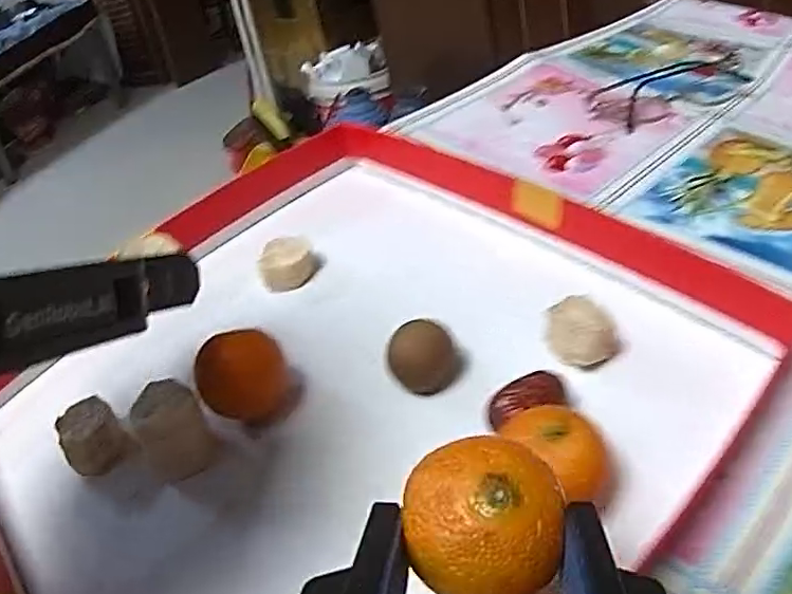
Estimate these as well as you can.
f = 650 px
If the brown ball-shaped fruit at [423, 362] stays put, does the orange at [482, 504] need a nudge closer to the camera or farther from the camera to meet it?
farther
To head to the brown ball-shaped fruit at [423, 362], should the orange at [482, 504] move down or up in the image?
up
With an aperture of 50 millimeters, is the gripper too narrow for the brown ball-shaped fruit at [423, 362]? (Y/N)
N
